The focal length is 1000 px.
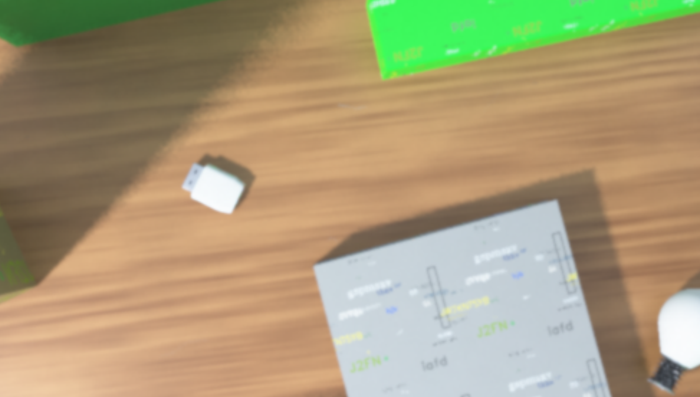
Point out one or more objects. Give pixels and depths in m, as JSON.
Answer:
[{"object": "bulb", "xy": [690, 334], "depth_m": 0.526}, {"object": "plug", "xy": [213, 187], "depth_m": 0.548}]

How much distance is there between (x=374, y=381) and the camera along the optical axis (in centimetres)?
53.3

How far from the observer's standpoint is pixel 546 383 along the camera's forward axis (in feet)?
1.75

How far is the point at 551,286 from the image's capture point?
53.6cm

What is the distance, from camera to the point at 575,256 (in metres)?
0.56

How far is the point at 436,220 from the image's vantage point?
1.837 feet

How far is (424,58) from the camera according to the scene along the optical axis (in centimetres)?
52.4

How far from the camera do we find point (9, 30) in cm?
51.7

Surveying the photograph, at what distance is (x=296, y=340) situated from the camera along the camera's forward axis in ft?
1.83

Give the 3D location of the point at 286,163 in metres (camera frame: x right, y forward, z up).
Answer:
(-0.035, 0.558, 0.020)

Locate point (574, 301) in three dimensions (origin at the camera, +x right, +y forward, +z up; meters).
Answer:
(0.121, 0.536, -0.055)
